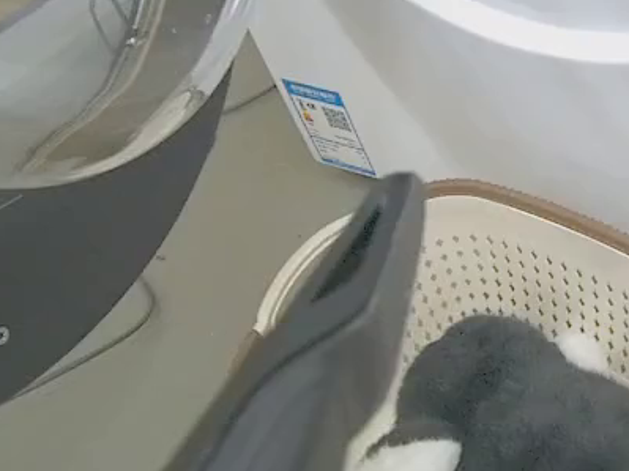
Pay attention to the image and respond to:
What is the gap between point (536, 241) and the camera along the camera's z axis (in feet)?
1.80

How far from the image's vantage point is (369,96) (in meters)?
0.67

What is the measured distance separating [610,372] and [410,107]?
0.27 meters

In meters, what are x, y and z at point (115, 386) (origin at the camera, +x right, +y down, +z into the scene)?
(-0.163, 0.128, 0.770)

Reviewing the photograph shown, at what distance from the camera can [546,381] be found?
47.7 cm

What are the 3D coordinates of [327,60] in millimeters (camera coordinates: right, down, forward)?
(9, -147, 670)

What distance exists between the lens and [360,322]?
0.09m

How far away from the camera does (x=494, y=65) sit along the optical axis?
545 millimetres

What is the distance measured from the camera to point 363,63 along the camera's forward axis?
2.108 feet

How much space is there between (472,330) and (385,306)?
464 millimetres

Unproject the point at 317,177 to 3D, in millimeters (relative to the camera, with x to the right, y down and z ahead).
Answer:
(4, -63, 861)

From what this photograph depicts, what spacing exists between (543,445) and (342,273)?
379 mm

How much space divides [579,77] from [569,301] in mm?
169

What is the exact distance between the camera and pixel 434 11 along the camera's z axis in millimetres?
544

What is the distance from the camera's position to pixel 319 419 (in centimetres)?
8.2

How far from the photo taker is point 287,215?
0.84 metres
